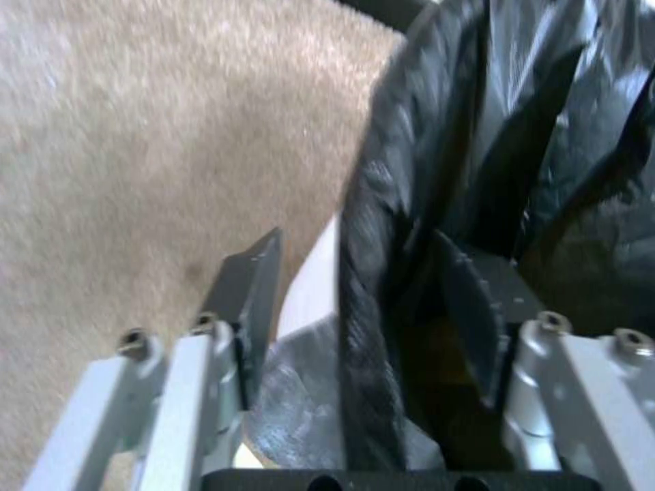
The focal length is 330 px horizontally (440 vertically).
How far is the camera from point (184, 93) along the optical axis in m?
0.365

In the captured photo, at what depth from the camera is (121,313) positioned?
1.012ft

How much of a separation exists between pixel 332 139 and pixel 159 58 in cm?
20.5

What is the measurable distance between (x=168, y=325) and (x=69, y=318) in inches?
3.20

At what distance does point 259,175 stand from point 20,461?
27.9cm

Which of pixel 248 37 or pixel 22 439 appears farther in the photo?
pixel 248 37

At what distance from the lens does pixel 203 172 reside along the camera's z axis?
0.359 m

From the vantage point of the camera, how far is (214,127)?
0.371 m

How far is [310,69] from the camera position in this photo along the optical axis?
0.422m

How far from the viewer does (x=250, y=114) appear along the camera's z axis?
38.7 centimetres

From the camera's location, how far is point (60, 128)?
317 millimetres

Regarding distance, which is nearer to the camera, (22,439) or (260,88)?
(22,439)

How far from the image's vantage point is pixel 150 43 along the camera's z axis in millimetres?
361

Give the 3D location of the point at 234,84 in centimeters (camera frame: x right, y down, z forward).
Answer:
(-10.8, -13.9, 38.6)

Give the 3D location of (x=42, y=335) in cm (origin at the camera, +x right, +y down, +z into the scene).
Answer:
(-24.6, 6.0, 28.4)

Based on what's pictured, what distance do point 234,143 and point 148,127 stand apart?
88 mm

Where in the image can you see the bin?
(310, 286)

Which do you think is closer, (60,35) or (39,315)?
(39,315)
